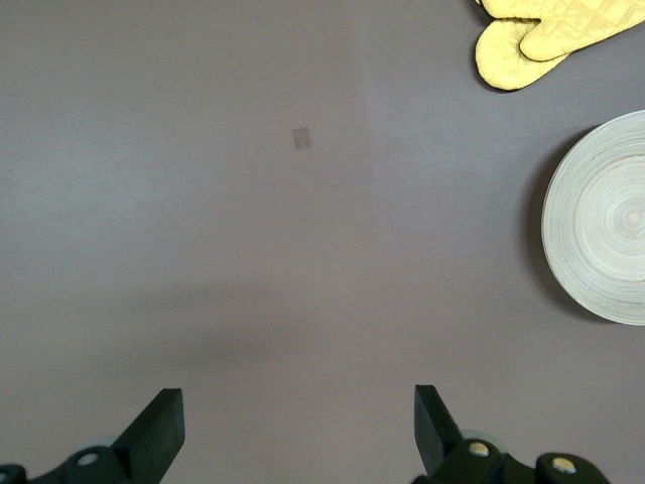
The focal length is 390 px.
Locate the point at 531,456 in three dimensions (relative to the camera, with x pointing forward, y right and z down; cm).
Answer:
(61.6, 32.8, 33.4)

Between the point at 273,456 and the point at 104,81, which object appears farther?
the point at 273,456

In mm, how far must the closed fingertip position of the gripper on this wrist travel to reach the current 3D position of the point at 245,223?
445

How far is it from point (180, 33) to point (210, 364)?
0.496 meters

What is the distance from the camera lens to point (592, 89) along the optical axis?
556 millimetres

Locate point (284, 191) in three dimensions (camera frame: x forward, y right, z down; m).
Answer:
(0.578, -0.060, -0.082)

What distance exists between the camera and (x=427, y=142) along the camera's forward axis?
0.568 meters

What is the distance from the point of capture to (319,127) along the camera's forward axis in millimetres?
569

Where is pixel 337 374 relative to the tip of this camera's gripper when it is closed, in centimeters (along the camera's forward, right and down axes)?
(44.3, 2.8, 13.7)

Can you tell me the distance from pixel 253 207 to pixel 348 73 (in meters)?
0.238

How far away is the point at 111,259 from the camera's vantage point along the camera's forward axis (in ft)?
1.959

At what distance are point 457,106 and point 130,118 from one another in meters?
0.479

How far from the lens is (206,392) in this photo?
61.6cm

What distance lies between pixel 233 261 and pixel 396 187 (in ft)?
0.880

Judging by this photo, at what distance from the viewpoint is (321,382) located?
0.609 meters

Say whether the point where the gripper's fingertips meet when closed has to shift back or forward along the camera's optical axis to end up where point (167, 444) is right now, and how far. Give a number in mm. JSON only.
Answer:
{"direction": "back", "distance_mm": 28}

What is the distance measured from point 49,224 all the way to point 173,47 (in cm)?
32.6

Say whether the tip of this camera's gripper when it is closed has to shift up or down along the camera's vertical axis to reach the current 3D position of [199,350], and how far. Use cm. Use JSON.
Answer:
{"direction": "down", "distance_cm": 10.0}

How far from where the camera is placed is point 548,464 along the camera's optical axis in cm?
9.6

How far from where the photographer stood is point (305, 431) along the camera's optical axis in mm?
619

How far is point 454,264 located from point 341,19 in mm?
392

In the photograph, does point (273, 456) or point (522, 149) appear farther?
point (273, 456)

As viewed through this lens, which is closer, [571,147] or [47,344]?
[571,147]

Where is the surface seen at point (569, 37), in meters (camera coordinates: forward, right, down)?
(0.524, 0.330, -0.282)

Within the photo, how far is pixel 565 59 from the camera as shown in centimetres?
55.1
